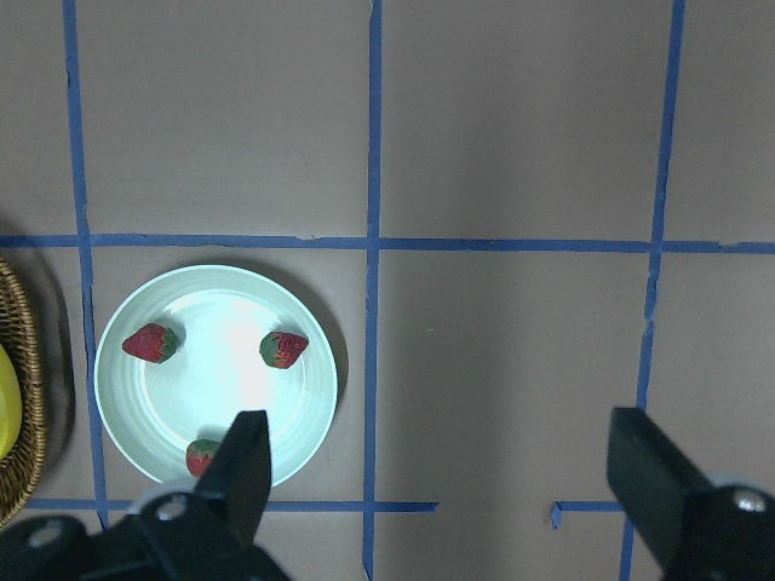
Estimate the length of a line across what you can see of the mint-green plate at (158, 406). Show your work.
Actual span ≈ 19.4 cm
Edges: (95, 370), (335, 378)
Span in the image = √((335 - 95)² + (378 - 370)²) = 240 px
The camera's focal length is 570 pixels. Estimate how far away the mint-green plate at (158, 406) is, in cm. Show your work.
Depth = focal length × actual span / span in the image = 570 × 19.4 / 240 = 46.1 cm
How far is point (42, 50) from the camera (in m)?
0.441
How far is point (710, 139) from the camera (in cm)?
46.3
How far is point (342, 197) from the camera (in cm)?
46.4
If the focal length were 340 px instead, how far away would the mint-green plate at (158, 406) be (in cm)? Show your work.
Depth = focal length × actual span / span in the image = 340 × 19.4 / 240 = 27.5 cm
